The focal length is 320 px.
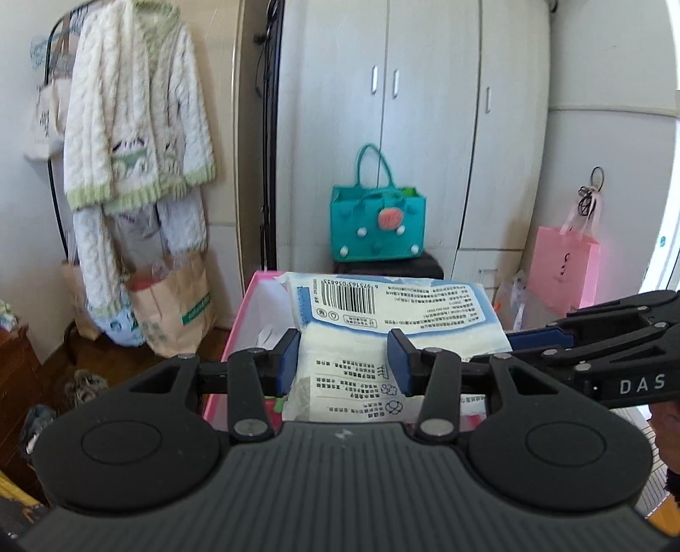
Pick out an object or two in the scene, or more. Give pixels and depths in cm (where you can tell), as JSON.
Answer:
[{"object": "teal felt handbag", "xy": [378, 221], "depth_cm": 89.0}, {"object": "pack", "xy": [382, 336]}, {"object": "white knitted cardigan", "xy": [136, 115], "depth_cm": 62.3}, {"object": "pink paper bag", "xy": [565, 272], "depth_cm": 84.5}]

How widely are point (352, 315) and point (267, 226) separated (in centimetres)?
97.9

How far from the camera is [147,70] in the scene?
0.613m

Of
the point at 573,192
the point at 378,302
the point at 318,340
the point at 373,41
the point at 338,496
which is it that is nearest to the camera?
the point at 338,496

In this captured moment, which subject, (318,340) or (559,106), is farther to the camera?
(559,106)

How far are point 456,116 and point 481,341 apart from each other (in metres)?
1.019

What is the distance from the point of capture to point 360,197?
90.8cm

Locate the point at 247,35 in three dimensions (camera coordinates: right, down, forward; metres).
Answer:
(-0.349, -0.845, 0.913)

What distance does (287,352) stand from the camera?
0.367 feet

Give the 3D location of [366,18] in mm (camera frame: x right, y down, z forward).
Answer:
(76, -783, 788)

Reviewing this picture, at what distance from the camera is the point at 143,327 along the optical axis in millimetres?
909

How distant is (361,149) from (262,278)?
736mm

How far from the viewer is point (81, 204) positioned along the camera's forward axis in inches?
20.70

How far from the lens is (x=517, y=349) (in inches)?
6.11

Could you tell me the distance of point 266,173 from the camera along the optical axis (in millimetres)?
1017

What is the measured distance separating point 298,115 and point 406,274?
23.56 inches

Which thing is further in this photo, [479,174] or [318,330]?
[479,174]

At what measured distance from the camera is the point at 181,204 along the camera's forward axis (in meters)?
1.009
